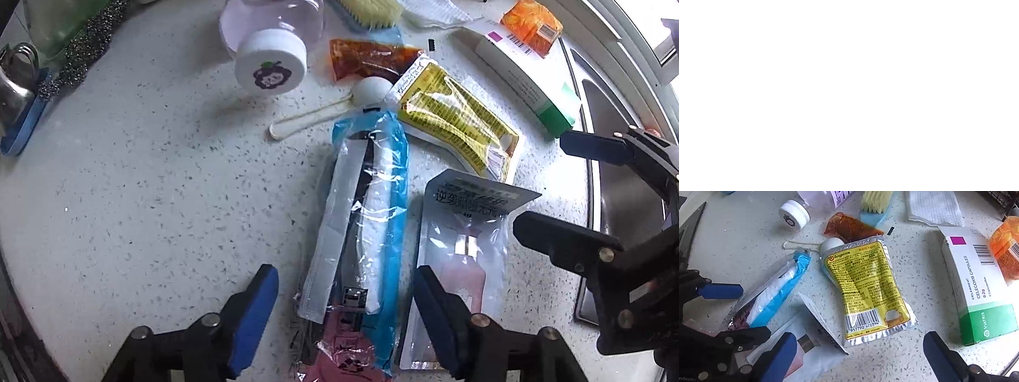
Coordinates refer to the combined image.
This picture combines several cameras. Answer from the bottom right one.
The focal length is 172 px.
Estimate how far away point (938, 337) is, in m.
0.10
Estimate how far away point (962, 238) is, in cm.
15.8
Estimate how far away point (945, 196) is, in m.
0.21
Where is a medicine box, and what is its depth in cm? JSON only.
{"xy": [980, 288], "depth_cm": 13.3}
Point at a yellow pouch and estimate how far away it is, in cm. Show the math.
Location: (867, 288)
Edge pixels: (854, 242), (883, 337)
Size in the image = √((883 - 854)² + (337 - 242)²) = 99 px
True size ≈ 10.0 cm
Distance from the camera = focal length · true size / size in the image = 172 · 10.0 / 99 = 17.4 cm
